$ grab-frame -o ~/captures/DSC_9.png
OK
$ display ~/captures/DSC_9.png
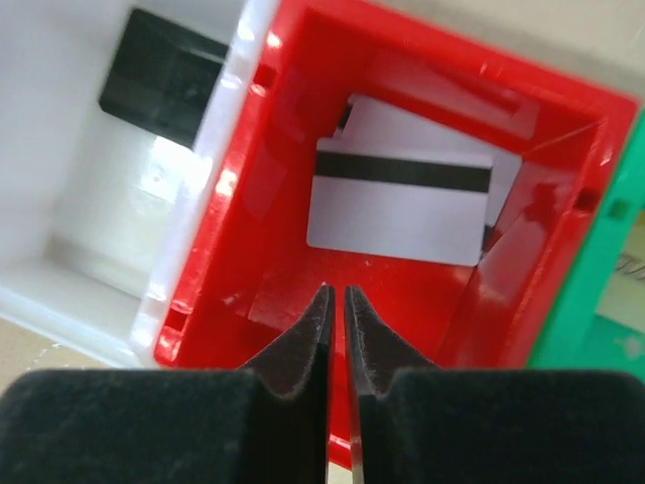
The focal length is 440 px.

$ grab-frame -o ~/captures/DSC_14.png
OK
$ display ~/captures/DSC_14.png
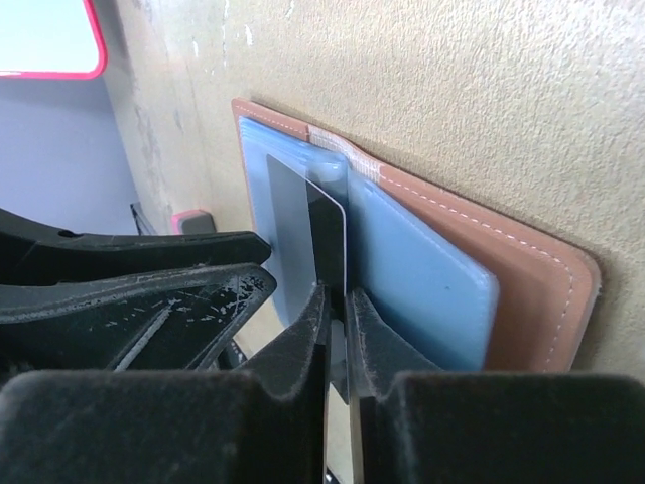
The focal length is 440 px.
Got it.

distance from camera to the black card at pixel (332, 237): 13.9 cm.
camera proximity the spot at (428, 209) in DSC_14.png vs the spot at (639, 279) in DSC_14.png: The spot at (639, 279) in DSC_14.png.
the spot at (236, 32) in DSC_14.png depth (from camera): 18.1 cm.
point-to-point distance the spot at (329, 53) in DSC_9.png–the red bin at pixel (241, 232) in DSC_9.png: 7.6 cm.
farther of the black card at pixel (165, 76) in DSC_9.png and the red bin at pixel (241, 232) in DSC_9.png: The black card.
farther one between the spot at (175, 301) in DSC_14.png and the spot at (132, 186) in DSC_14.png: The spot at (132, 186) in DSC_14.png.
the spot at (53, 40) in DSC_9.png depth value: 20.3 cm.
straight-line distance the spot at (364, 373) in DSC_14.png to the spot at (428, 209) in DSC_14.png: 4.7 cm.
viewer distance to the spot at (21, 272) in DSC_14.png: 17.5 cm.
